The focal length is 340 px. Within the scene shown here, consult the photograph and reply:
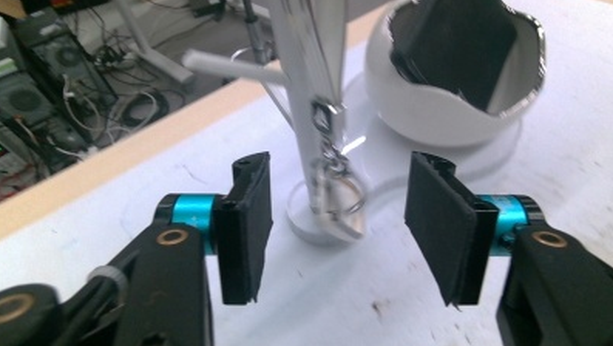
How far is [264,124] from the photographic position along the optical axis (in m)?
0.350

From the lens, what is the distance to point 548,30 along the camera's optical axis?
39.5 cm

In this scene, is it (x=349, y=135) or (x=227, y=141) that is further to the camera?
(x=227, y=141)

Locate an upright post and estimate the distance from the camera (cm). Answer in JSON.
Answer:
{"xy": [311, 61], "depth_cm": 15.2}

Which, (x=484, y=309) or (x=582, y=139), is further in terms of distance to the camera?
(x=582, y=139)

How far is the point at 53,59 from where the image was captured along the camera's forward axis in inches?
49.75

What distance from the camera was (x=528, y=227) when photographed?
7.4 cm

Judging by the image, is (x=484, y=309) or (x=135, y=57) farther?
(x=135, y=57)

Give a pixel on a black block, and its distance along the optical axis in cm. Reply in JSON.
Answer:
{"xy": [456, 39], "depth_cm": 22.9}

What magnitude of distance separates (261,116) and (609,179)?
0.311m

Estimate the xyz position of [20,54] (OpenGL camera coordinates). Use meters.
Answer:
(-0.977, 0.405, -1.155)

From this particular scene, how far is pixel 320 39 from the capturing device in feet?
0.483

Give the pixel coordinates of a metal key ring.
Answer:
(337, 198)

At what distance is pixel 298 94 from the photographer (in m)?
0.166

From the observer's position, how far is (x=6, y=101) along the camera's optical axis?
1.095 metres

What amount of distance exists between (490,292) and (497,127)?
11.5 cm

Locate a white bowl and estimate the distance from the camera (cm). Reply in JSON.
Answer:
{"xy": [434, 113], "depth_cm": 23.3}

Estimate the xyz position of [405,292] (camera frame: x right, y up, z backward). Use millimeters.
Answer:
(68, -82, -228)

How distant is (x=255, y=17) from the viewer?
117.6cm

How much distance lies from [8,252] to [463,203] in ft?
1.202

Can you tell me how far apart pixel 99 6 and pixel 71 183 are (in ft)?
7.411
